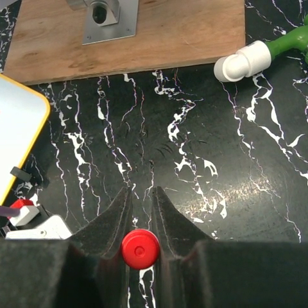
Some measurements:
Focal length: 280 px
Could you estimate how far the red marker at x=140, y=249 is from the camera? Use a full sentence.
Relative to the camera, the red marker at x=140, y=249 sits at a depth of 8.9 cm.
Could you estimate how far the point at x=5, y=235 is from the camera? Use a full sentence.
Relative to the camera, the point at x=5, y=235 sits at a depth of 42.7 cm.
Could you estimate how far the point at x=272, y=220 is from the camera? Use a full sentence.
Relative to the camera, the point at x=272, y=220 sits at a depth of 32.6 cm.
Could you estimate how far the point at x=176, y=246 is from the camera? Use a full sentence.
Relative to the camera, the point at x=176, y=246 sits at a depth of 7.3 cm.
